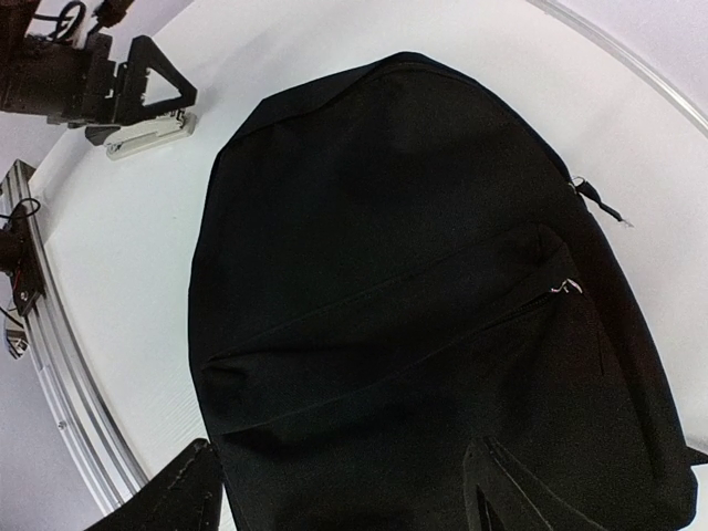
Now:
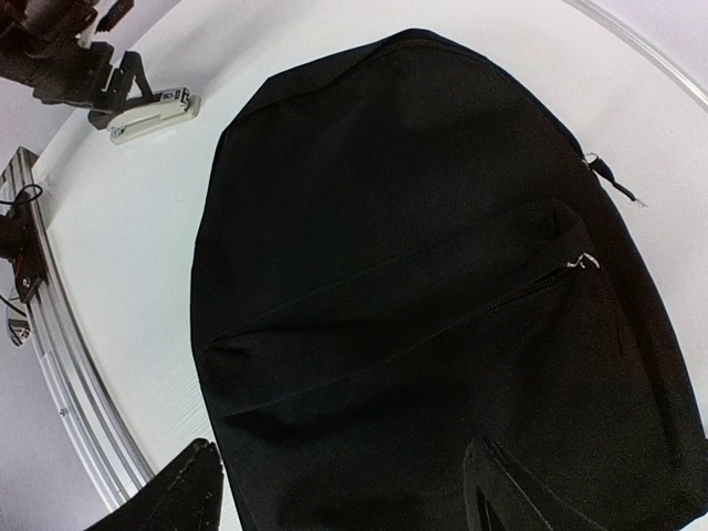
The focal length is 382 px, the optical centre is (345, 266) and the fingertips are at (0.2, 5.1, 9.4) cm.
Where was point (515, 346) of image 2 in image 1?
[502, 367]
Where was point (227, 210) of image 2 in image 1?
[223, 231]
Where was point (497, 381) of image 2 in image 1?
[484, 400]
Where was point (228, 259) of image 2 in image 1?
[224, 280]
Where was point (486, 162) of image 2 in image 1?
[474, 187]
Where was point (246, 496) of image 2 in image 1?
[243, 509]
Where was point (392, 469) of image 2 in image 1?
[384, 484]
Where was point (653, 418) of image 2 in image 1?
[635, 435]
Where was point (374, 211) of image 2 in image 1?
[366, 236]
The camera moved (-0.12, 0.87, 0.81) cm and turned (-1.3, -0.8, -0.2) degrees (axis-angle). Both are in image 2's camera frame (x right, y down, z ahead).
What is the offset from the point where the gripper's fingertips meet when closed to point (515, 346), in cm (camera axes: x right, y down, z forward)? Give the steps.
Same point in image 1: (502, 367)
Lens distortion: too large to triangulate
Estimated depth ≈ 17.4 cm
Right of the camera ≈ 8.4 cm
Down from the camera ≈ 4.0 cm
Offset = (right, down, depth) - fingertips = (8.4, 4.0, 17.4) - (0.2, 5.1, 9.4) = (8.2, -1.1, 8.0) cm
Between the fingers? no
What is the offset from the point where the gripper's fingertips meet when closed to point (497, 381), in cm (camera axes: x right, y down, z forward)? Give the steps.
Same point in image 1: (484, 400)
Lens distortion: too large to triangulate
Estimated depth ≈ 17.3 cm
Right of the camera ≈ 7.5 cm
Down from the camera ≈ 5.7 cm
Offset = (right, down, depth) - fingertips = (7.5, 5.7, 17.3) - (0.2, 5.1, 9.4) = (7.3, 0.6, 7.9) cm
Between the fingers? no
